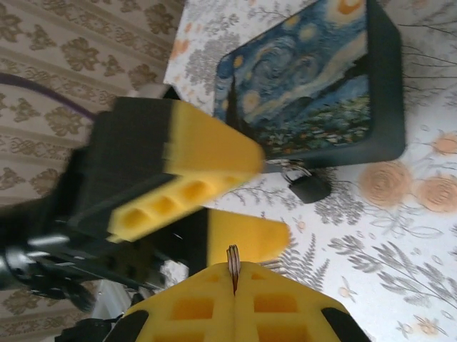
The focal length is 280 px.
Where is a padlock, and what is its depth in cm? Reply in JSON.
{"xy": [310, 188], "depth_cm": 26.6}
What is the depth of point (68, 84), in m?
0.574
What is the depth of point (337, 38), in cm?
20.8
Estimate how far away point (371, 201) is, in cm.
24.4
